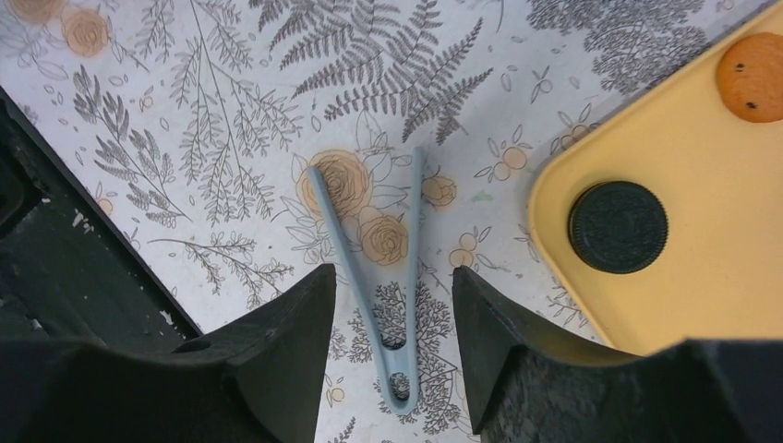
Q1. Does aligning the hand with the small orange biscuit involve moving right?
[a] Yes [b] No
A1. a

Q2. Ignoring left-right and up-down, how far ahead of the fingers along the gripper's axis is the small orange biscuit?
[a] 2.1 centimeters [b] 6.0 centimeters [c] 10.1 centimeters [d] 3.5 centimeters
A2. c

